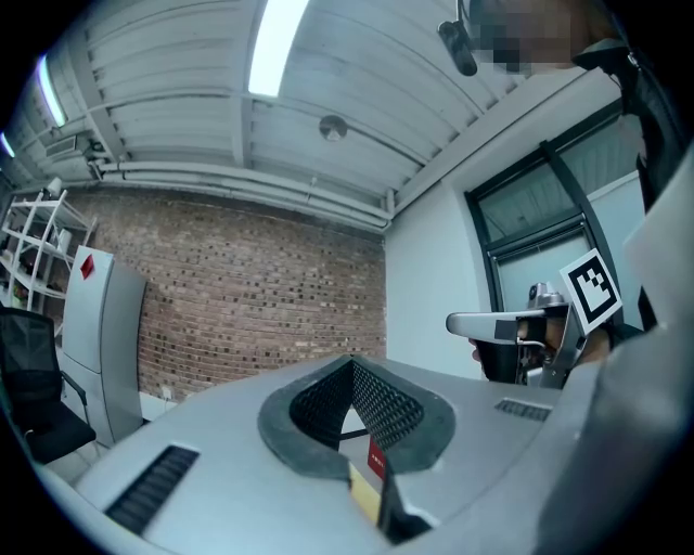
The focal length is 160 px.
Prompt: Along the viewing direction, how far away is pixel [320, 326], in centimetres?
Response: 158.2cm

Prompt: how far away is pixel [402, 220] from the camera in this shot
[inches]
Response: 75.5in

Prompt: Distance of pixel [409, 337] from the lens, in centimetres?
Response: 155.5cm

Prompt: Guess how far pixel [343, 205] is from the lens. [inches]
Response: 66.2in

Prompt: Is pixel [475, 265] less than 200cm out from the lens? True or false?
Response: true

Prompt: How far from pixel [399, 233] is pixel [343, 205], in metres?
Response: 0.777m

